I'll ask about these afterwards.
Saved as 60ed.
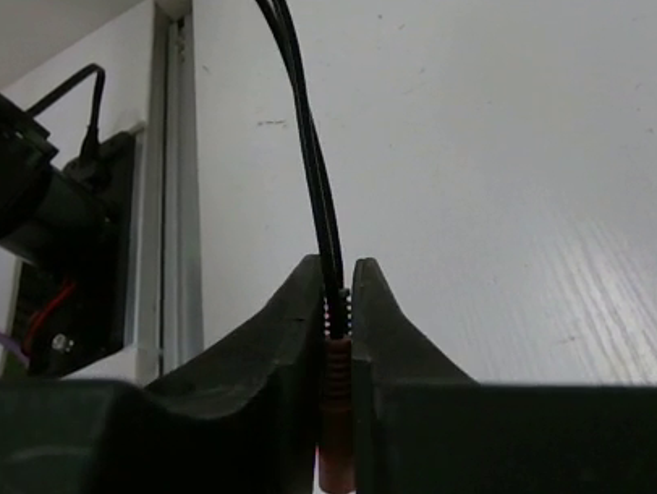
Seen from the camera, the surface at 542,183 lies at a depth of 30.7 centimetres.
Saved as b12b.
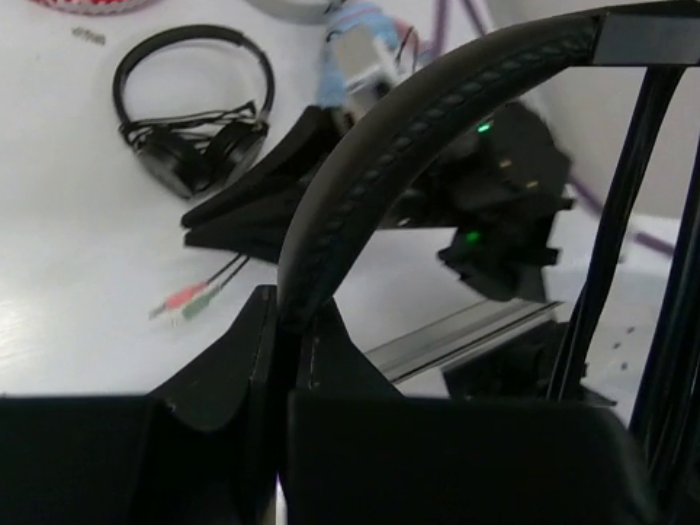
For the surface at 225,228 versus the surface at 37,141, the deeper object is the surface at 37,141.
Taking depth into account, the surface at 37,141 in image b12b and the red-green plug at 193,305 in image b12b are 20.4 centimetres apart.
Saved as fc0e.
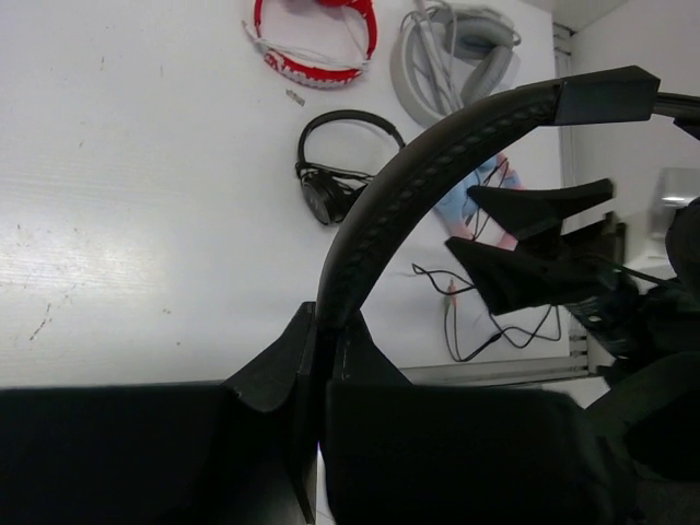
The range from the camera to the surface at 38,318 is 44.8 centimetres.
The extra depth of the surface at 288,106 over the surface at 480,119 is 50.0 centimetres.
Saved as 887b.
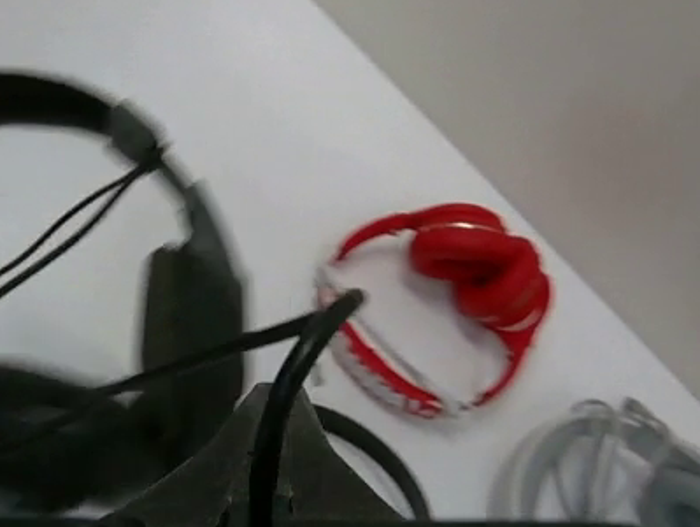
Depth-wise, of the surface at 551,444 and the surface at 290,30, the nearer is the surface at 551,444.
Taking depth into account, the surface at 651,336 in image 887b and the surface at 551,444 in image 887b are 21.6 centimetres apart.
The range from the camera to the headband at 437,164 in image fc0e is 9.6 centimetres.
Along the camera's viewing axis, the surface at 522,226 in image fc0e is 40.7 centimetres out.
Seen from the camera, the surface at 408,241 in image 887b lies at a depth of 65.0 centimetres.
